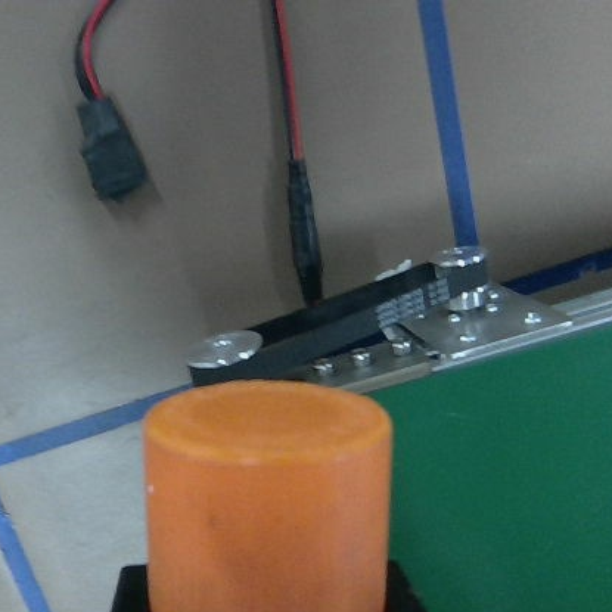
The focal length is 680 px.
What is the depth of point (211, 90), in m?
0.269
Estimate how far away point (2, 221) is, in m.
0.275
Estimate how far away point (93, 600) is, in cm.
33.9
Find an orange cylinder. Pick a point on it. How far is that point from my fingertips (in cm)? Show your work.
Where the fingertips would meet: at (257, 601), depth ≈ 16.0 cm
Orange cylinder: at (267, 472), depth ≈ 12.0 cm
Ahead = object depth − fingertip depth = 12.0 − 16.0 = -4.0 cm
Right of the fingertips ≈ -0.1 cm
Down from the fingertips ≈ -3.7 cm
Total distance = √(ahead² + right² + down²) = √((-4.0)² + (-0.1)² + (-3.7)²) = 5.4 cm
